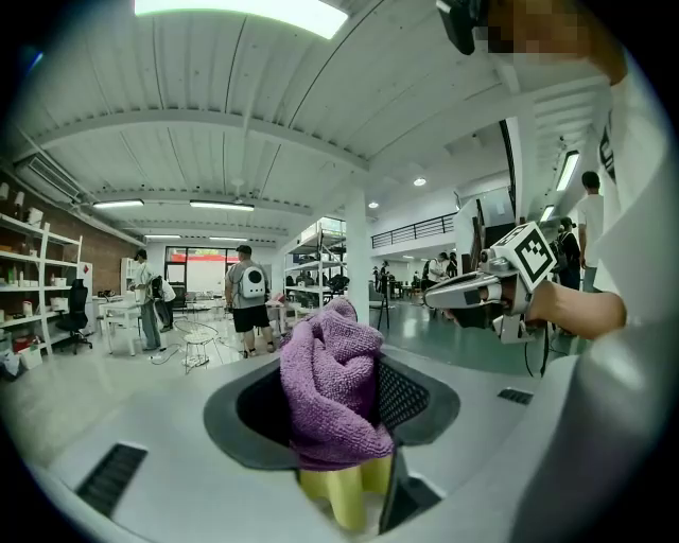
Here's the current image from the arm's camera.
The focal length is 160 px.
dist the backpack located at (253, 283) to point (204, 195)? around 7.0 ft
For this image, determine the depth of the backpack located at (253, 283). around 6.2 ft
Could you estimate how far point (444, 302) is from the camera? around 0.6 ft
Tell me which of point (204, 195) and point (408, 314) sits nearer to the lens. point (204, 195)
